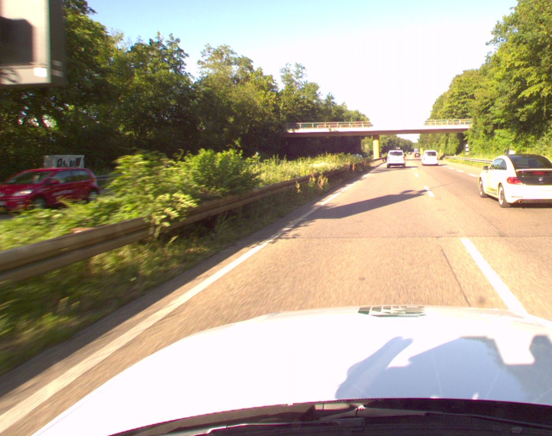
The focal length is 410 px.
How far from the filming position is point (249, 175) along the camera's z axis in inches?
360

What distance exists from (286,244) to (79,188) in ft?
42.7

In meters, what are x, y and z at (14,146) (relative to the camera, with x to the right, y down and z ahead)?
(-13.54, -4.12, 26.21)

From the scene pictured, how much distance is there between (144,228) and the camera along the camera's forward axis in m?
6.21

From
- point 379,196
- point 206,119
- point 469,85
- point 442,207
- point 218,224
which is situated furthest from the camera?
point 469,85

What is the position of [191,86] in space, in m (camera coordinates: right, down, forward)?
(-6.69, -10.76, 35.26)

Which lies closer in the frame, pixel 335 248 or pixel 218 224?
pixel 335 248

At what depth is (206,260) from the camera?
6.64 m

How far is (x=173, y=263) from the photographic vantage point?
625 centimetres

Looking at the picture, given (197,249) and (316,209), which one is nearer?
(197,249)

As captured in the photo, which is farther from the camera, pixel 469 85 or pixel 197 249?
pixel 469 85

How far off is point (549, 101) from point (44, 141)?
3354cm

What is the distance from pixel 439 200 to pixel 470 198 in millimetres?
1125

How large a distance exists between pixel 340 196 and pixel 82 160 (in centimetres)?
1945

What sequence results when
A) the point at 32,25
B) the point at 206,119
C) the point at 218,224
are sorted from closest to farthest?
the point at 32,25, the point at 218,224, the point at 206,119

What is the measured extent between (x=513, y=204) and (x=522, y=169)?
91 cm

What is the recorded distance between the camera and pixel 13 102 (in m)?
22.8

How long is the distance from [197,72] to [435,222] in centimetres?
4144

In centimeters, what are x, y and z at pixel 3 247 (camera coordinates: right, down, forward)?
(-250, 21, 486)

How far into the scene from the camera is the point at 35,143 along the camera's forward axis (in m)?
28.6

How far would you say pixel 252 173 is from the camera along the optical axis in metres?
9.27

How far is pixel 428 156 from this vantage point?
4174cm

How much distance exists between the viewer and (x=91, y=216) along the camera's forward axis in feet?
22.2
